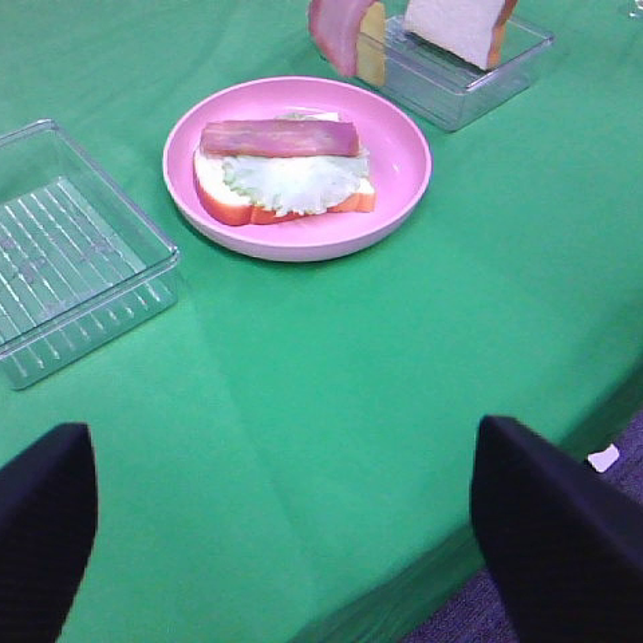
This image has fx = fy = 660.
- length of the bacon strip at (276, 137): 12.6 cm.
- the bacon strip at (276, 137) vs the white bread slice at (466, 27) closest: The bacon strip.
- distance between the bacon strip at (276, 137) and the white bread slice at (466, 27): 24.5 cm.
